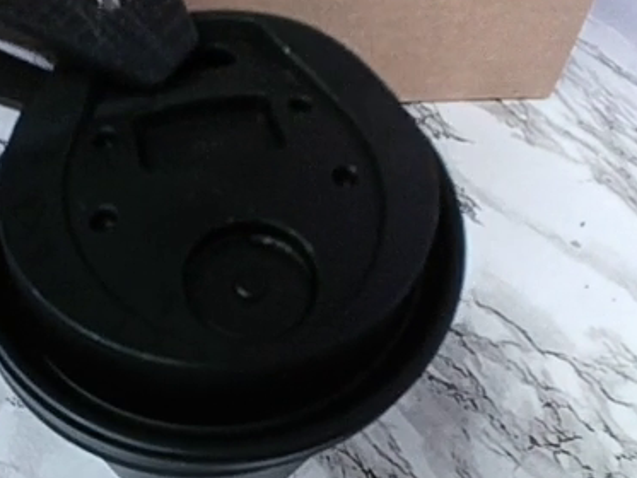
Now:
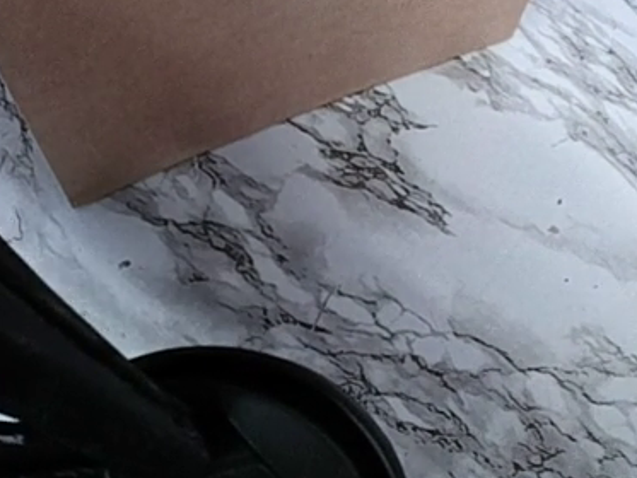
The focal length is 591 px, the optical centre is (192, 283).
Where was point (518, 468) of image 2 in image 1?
[534, 443]
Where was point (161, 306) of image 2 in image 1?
hidden
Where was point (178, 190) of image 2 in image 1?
hidden
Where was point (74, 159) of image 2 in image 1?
hidden
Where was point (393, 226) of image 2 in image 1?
hidden
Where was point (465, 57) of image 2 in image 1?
[505, 101]
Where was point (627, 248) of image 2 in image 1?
out of view
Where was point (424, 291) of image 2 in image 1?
hidden
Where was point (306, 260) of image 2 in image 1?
hidden
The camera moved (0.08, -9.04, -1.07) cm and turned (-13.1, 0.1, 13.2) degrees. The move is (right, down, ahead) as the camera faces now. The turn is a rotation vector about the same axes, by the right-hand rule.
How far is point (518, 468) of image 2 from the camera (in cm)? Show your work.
Match in image 1: (534, 443)
Lens distortion: too large to triangulate
Depth by eye ~ 20.8 cm
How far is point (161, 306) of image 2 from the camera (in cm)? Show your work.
Match in image 1: hidden, so can't triangulate
Depth by eye ~ 24.4 cm
